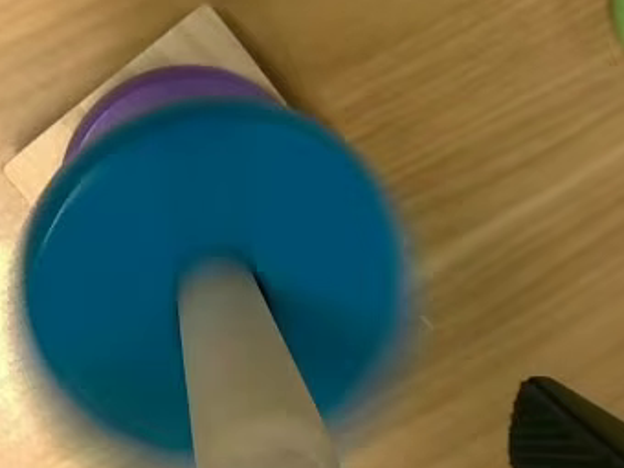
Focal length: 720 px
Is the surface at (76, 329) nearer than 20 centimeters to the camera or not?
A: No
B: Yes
B
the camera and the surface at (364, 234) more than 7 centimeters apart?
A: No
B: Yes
B
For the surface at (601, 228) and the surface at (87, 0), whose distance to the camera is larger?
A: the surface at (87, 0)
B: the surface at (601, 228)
B
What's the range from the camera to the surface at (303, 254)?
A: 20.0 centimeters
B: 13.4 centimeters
B
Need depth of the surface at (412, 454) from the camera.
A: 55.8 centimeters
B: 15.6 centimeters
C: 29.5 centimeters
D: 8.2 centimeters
C
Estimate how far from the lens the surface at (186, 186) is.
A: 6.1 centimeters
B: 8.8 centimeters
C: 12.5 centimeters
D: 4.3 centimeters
C
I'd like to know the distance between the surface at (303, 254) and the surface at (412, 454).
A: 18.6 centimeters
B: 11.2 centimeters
A
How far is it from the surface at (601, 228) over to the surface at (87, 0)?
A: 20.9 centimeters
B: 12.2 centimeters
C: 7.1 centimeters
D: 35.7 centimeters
A
